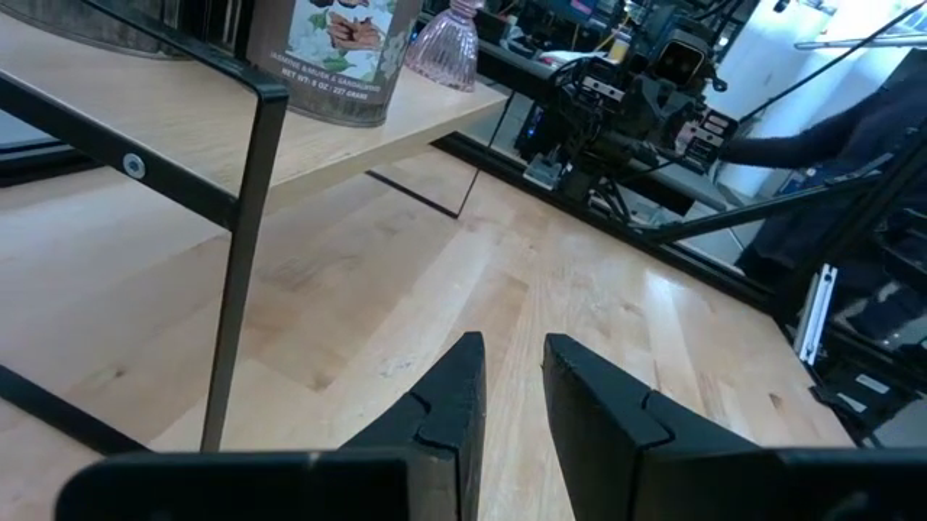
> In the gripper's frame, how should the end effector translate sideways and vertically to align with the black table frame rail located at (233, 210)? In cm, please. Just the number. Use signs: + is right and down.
-7.6, -2.5
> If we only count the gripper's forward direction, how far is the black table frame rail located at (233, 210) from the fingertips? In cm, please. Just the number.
3.2
